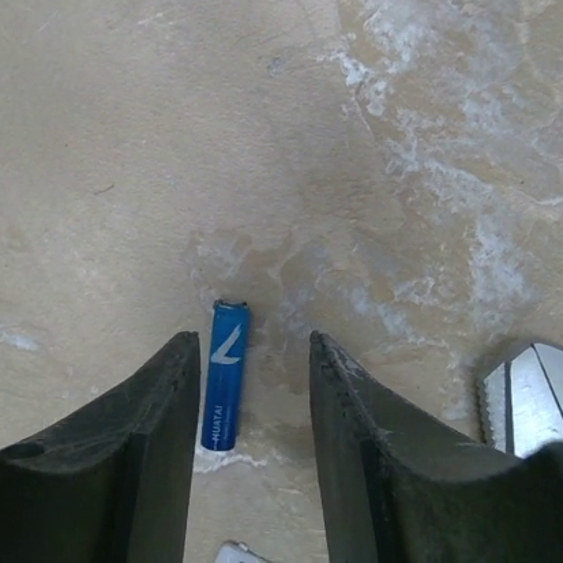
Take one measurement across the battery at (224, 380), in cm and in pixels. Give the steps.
Real size ≈ 4.3 cm
Edges: (217, 450), (233, 303)
Size in the image = √((233 - 217)² + (450 - 303)²) = 148 px
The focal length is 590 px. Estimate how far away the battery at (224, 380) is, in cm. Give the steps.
Distance = focal length · real size / size in the image = 590 · 4.3 / 148 = 17.1 cm
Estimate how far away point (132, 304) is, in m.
0.18
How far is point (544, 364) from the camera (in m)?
0.15
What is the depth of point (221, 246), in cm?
17.7
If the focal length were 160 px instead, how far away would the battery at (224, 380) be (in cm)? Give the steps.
Distance = focal length · real size / size in the image = 160 · 4.3 / 148 = 4.6 cm
